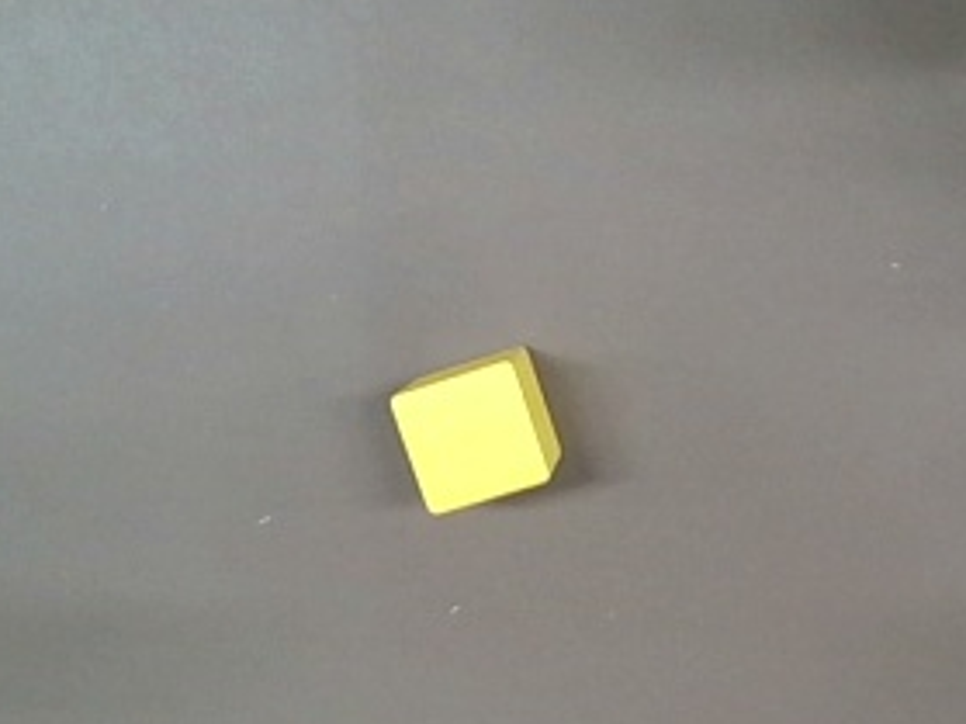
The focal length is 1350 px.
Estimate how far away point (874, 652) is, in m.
0.568
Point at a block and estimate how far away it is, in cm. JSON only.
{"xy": [476, 431], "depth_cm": 51.2}
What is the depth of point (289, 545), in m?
0.574
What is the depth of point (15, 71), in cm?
54.3
